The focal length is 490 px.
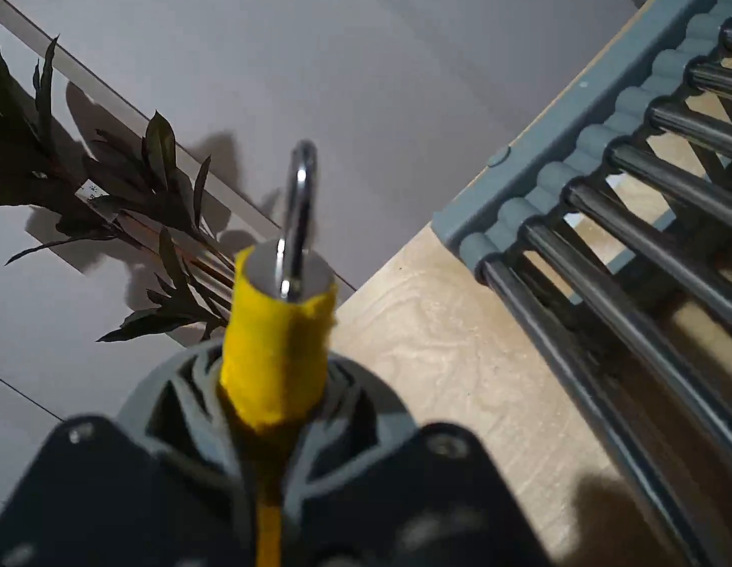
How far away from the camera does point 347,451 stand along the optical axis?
0.277ft

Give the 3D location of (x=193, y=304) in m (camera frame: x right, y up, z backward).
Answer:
(-0.467, -0.073, -1.319)

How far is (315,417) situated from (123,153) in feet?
4.514

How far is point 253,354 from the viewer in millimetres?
82

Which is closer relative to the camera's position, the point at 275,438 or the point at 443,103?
the point at 275,438

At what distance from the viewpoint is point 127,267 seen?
4.776 feet

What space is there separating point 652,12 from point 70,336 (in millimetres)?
2017

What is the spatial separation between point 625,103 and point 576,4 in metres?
1.487

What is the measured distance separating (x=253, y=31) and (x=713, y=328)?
1.492 meters

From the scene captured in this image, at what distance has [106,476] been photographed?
0.066 m

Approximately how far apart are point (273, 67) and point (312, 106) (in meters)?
0.181

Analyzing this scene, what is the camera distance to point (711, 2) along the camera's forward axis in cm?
14.3

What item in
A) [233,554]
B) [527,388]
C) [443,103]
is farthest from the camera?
[443,103]

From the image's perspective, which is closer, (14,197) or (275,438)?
(275,438)

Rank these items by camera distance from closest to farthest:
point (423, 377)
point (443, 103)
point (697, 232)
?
point (697, 232)
point (423, 377)
point (443, 103)

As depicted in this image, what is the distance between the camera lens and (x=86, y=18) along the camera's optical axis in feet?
4.091

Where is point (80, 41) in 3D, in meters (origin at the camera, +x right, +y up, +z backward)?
(-0.869, 0.737, -1.276)

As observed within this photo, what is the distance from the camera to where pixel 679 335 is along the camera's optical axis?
19.3cm

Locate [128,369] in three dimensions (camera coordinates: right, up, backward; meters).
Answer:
(-0.916, -0.366, -1.843)

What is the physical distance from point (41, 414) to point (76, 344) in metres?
0.401

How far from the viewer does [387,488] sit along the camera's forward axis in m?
0.072

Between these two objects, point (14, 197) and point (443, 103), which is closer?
point (14, 197)

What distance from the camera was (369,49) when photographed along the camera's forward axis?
4.792ft
